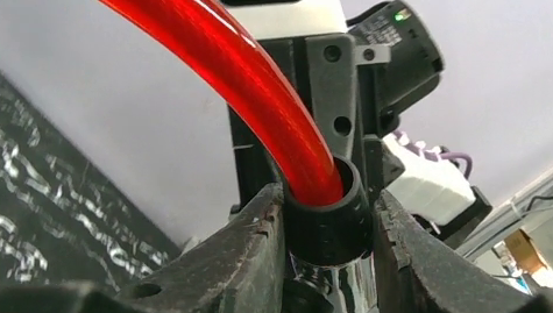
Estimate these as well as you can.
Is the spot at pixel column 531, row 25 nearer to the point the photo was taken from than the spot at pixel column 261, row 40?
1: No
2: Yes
1: No
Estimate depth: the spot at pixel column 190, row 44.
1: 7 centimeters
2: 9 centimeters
2: 9 centimeters
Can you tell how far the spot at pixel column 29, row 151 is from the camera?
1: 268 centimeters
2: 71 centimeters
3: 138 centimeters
2: 71 centimeters
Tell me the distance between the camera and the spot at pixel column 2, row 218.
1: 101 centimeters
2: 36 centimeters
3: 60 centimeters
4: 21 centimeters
3: 60 centimeters
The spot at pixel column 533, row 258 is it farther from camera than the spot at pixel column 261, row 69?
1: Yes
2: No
1: Yes
